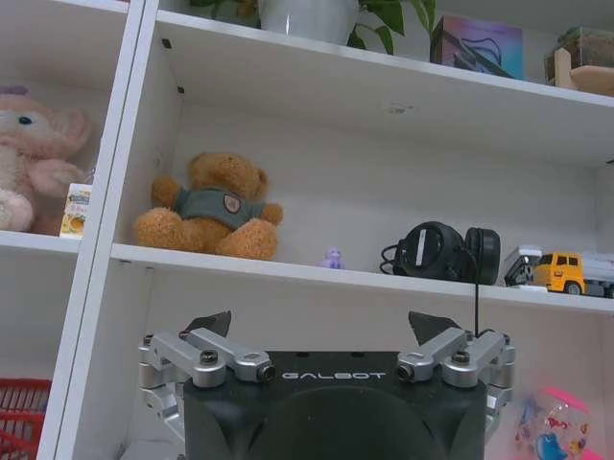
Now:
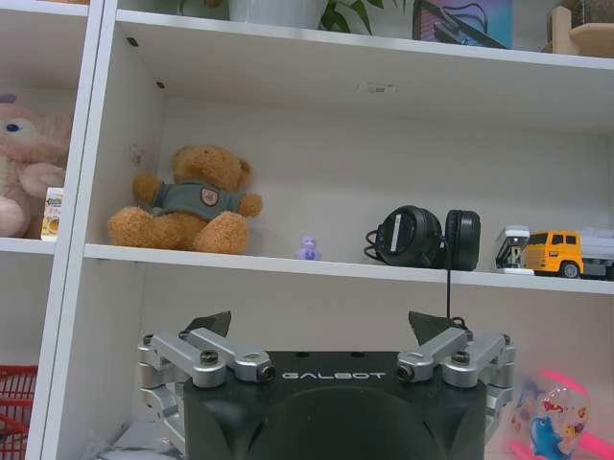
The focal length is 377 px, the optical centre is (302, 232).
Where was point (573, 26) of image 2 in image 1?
[572, 67]
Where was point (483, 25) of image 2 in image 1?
[497, 59]
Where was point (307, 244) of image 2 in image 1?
[333, 255]
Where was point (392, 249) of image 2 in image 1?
[418, 263]
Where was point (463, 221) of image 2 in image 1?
[485, 238]
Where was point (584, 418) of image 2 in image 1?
[586, 434]
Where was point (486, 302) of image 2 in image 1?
[490, 320]
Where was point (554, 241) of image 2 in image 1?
[558, 262]
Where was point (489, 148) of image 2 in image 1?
[492, 173]
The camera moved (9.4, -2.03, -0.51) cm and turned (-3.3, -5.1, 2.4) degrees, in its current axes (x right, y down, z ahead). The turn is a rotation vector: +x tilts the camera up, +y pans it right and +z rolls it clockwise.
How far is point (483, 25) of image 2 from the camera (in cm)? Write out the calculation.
Same point in image 1: (497, 59)
Lens distortion: small
With the camera's turn undone = (497, 59) rotated by (3.3, 5.1, -2.4) degrees = (540, 12)
Parallax in x = 540 - 483 = 57 px
Pixels from centre = 540 - 302 = 238 px
Depth = (focal length * move right - pixels from centre * move ahead) / parallax = (377 * 9.4 - 238 * (-0.51)) / 57 = (3543.8 - (-121.38)) / 57 = 3665.18 / 57 = 64.3 cm
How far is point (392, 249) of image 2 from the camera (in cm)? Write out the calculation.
Same point in image 1: (418, 263)
Lens distortion: small
With the camera's turn undone = (418, 263) rotated by (3.3, 5.1, -2.4) degrees = (456, 236)
Parallax in x = 456 - 392 = 64 px
Pixels from centre = 456 - 302 = 154 px
Depth = (focal length * move right - pixels from centre * move ahead) / parallax = (377 * 9.4 - 154 * (-0.51)) / 64 = (3543.8 - (-78.54)) / 64 = 3622.34 / 64 = 56.6 cm
